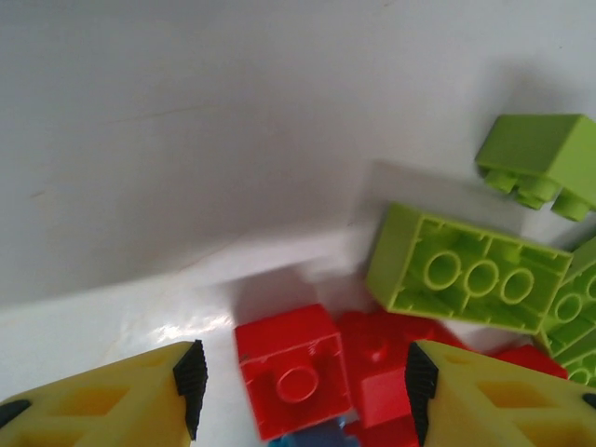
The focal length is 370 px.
Working left-to-right across the frame, which of the small red brick seen at <293, 377> and the long lime green brick seen at <468, 279> gets handled last, the long lime green brick seen at <468, 279> or the small red brick seen at <293, 377>?
=> The long lime green brick
If a printed copy of the photo were rotated by 180 degrees twice, where would the long lime green brick seen at <468, 279> be, left or right?
=> Right
